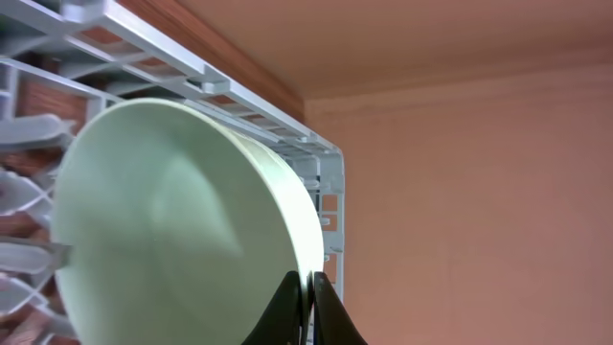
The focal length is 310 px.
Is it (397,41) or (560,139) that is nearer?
(397,41)

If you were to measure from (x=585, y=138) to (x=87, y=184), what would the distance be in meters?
0.596

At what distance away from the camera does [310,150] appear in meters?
0.455

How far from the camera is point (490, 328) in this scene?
1.556 feet

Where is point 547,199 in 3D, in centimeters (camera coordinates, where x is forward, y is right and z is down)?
(46.0, 36.5, 4.2)

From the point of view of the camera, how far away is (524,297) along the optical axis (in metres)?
0.461

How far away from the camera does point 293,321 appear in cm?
6.5

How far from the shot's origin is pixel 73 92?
201 millimetres

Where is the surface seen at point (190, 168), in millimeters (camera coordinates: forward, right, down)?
(137, -50, -2)

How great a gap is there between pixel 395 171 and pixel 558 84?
0.272 m

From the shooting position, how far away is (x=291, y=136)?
369mm

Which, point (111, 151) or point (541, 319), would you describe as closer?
point (111, 151)

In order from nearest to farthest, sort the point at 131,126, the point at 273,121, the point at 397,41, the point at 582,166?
the point at 131,126 < the point at 273,121 < the point at 397,41 < the point at 582,166

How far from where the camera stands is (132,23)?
5.96 inches

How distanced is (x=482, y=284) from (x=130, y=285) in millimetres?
510

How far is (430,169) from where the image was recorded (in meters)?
0.526

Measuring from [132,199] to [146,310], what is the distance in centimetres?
5.2

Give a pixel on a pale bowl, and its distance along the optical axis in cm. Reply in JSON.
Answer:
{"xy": [172, 220], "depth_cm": 14.8}
